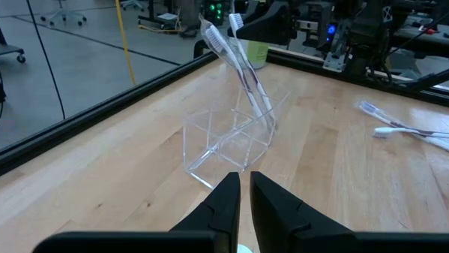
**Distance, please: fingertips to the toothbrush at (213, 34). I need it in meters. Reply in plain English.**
From the end effector fingertips to the toothbrush at (213, 34) it is 0.261 m.

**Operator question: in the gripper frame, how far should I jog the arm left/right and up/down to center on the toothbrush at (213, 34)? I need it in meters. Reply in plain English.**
The in-plane displacement from the gripper axis to the toothbrush at (213, 34) amounts to 0.021 m to the left and 0.074 m up.

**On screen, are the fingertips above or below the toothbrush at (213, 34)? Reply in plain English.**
The fingertips appear below the toothbrush at (213, 34) in the picture.

